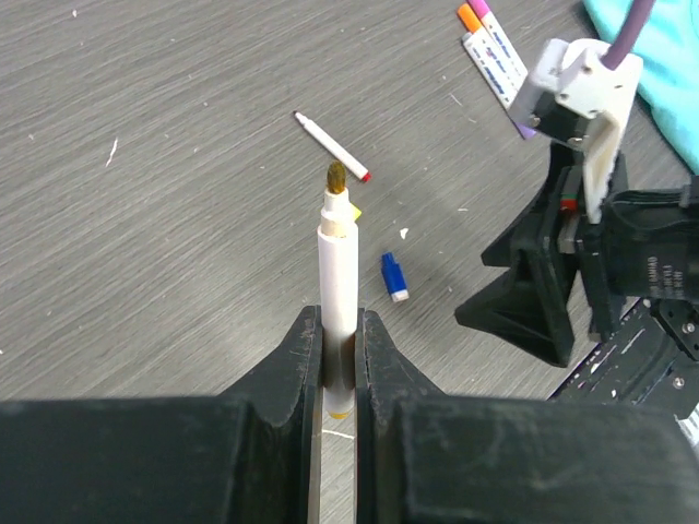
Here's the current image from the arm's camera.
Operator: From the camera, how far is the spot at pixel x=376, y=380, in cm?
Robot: Around 8.7 centimetres
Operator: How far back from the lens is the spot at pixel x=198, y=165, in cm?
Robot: Around 37.1 centimetres
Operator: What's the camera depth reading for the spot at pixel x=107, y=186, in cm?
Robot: Around 34.8 centimetres
